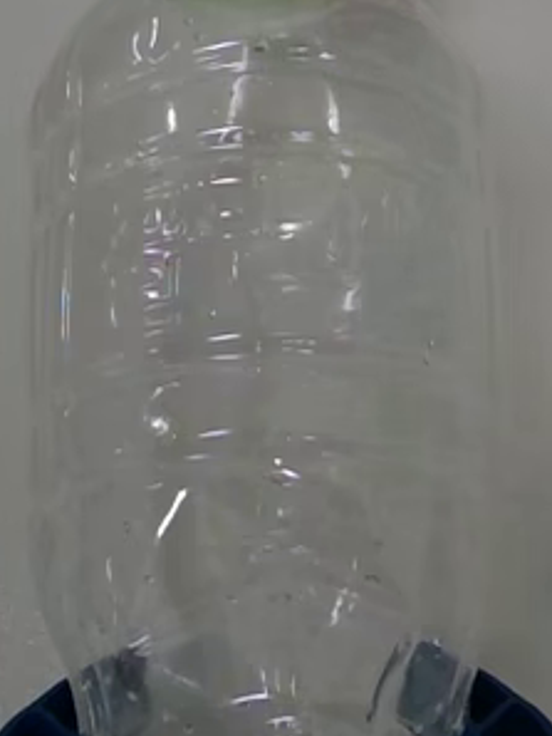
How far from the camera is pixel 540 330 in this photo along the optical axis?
0.539 ft

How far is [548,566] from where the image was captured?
0.151 m

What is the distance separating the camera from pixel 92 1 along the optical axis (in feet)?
0.640

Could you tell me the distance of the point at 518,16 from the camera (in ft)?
0.606

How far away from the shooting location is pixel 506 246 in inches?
6.68

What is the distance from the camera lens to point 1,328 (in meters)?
0.174

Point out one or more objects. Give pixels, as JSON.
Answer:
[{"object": "bottle", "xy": [258, 412]}]

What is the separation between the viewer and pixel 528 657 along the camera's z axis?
14.7cm
